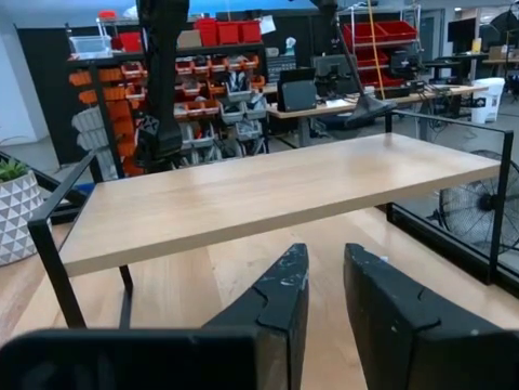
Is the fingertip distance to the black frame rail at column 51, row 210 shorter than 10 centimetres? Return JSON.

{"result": false}

